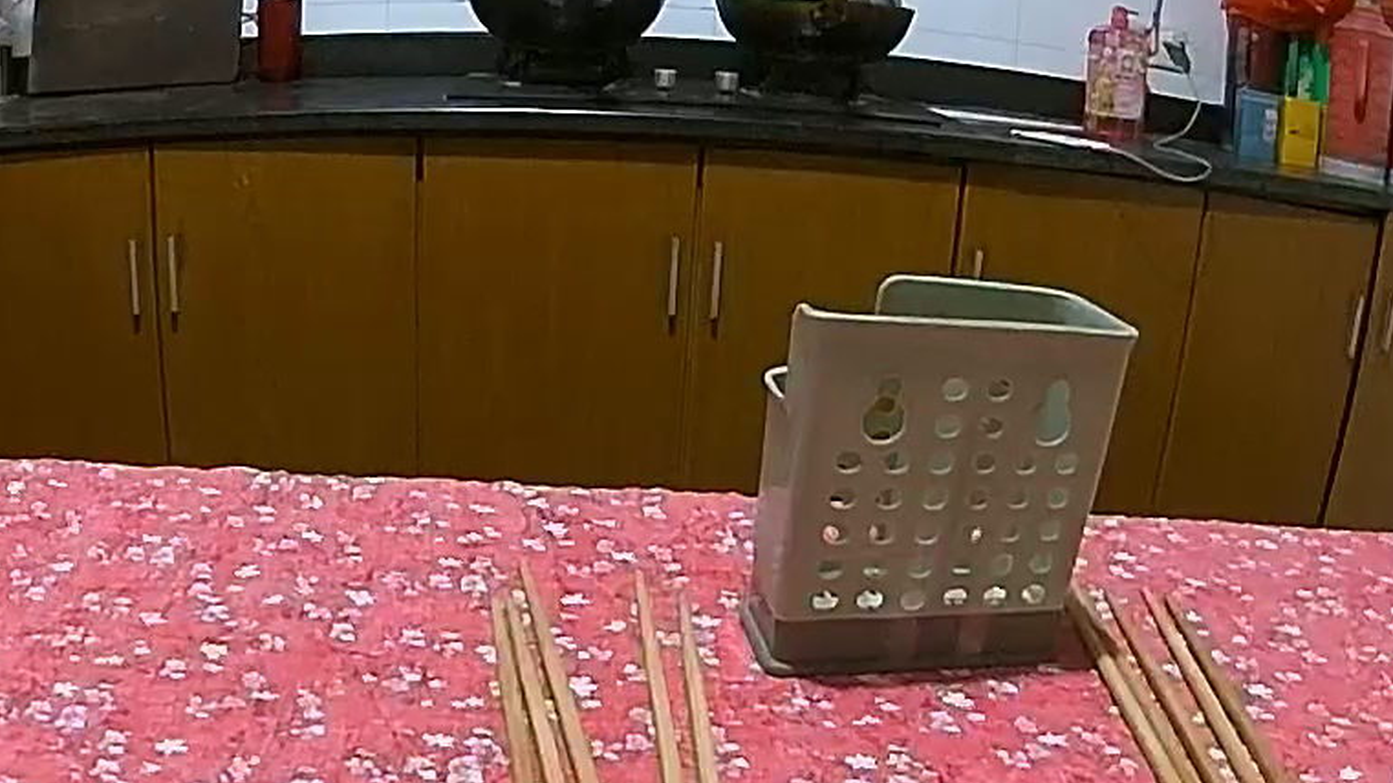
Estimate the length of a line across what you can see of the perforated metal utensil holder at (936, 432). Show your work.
True size ≈ 15.8 cm
Edge pixels: (918, 670), (959, 279)
Size in the image = √((959 − 918)² + (670 − 279)²) = 393 px
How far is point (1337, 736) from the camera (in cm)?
39.0
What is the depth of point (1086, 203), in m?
1.521
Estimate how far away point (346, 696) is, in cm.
39.7
